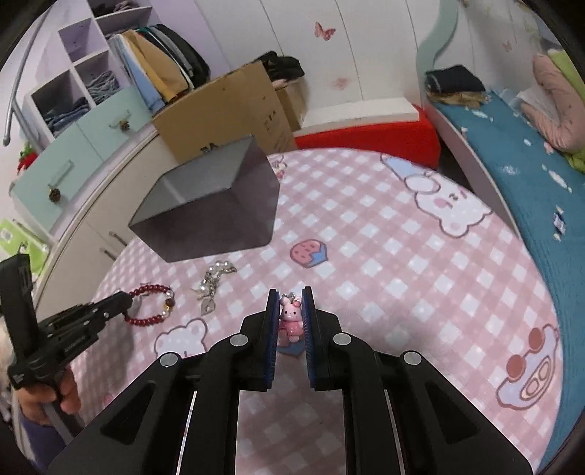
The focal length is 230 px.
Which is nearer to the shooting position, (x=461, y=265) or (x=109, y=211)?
(x=461, y=265)

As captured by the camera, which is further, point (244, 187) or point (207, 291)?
point (207, 291)

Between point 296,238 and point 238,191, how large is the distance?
66 millimetres

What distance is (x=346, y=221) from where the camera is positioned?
7.39 inches

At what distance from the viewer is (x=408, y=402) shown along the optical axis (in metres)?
0.049

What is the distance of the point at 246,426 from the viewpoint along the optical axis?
0.110 m

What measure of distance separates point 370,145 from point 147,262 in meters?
1.135

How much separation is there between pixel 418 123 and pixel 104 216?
4.716 ft

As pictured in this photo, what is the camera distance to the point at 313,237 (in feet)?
0.623

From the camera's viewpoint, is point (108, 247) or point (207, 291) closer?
point (207, 291)

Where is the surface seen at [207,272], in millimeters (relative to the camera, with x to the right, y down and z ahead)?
(-78, 28, 208)

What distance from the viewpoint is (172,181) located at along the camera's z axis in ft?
0.739

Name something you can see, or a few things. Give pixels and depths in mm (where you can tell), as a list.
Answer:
- teal cover (512, 154)
- small pink bunny charm (290, 316): 123 mm

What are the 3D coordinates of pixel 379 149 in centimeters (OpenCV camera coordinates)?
(48.1, -49.5, 105.4)

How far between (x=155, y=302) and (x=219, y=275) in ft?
0.291

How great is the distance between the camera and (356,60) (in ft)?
3.126

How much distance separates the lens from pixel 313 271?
16.9cm

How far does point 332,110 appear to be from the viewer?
1.160 meters
